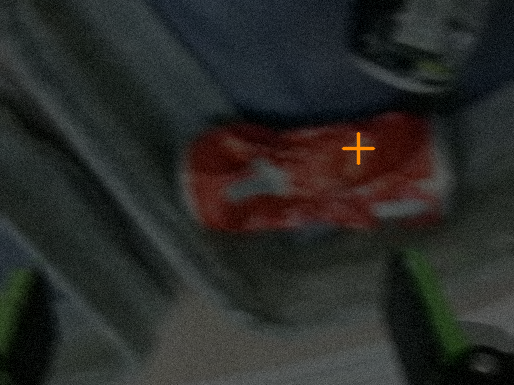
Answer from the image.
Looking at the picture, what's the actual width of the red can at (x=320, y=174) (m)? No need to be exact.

0.05

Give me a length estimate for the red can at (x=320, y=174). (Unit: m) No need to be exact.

0.13

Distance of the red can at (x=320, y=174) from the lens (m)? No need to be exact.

0.27

